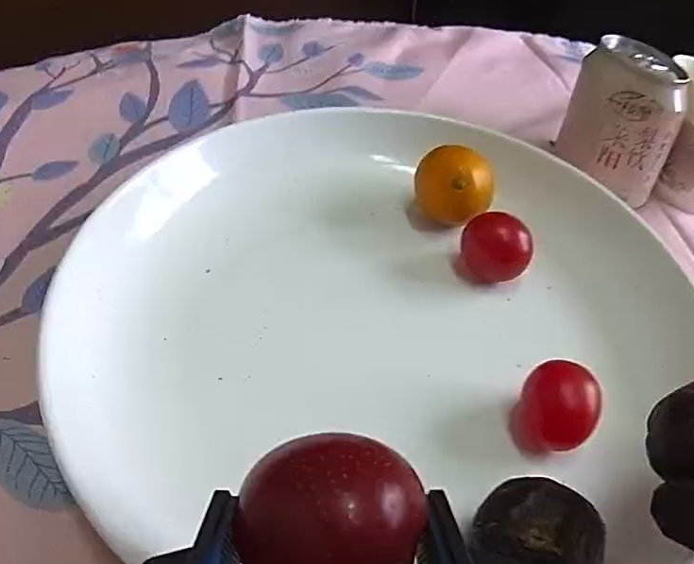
I need to know if the surface at (622, 444) is closer than 40 cm to the camera. (yes/no) Answer: Yes
Can you tell if the red plum near (330, 528) is more than 20 cm away from the camera? (yes/no) Answer: No
Judging from the image, how far is the white plate near (241, 329) from the red plum near (330, 528), in cm? Answer: 12.8
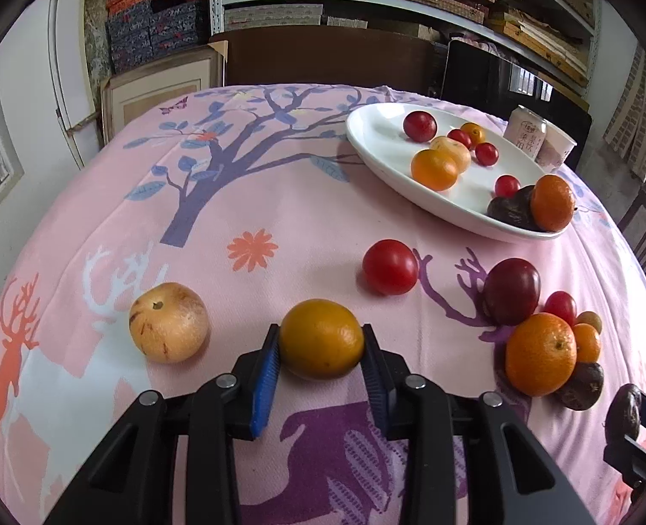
I need to know if the pale apple-like fruit near (168, 323) is closer than 14 cm to the camera. (yes/no) Answer: Yes
Can you tell if the yellow-orange citrus near (322, 344) is more than 20 cm away from the camera? (yes/no) Answer: No
Judging from the image, how far is the pale apple-like fruit near (168, 323) from the red tomato near (390, 266), in cm? Answer: 10.9
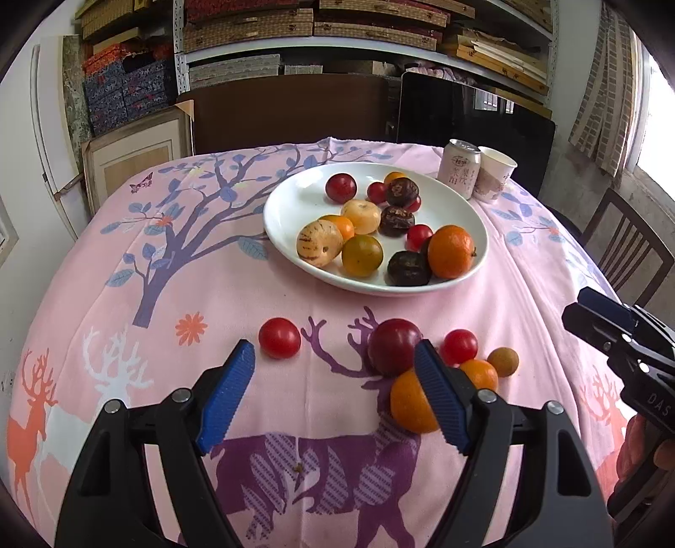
I need to know if the surface at (439, 113) is closer than 40 cm to the camera. (yes/no) Answer: No
Can you tell if the drink can near (459, 167) is more than 50 cm away from the camera? (yes/no) Answer: No
Judging from the image, how far is the paper cup near (495, 174) from the dark red plum near (392, 347), in cm? Answer: 34.7
